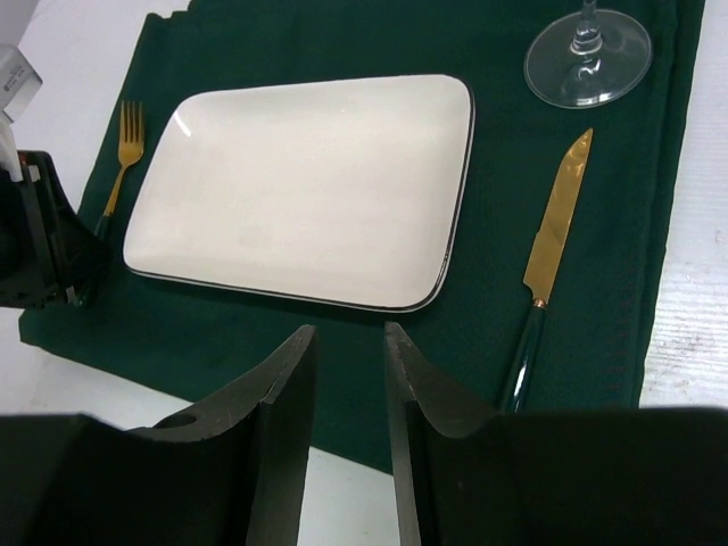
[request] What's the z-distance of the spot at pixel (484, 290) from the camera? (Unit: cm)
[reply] 26.0cm
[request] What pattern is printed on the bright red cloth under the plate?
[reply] The cloth is dark green and plain.
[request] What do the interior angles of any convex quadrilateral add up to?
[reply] They add up to 360 degrees.
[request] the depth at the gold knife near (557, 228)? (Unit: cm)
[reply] 25.4cm
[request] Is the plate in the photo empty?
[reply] Yes, there is nothing on the plate.
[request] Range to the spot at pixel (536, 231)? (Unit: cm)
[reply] 25.9cm
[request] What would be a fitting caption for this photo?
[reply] Robot grippers at a table setting
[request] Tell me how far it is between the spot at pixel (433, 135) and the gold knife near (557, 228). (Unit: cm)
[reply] 9.5cm
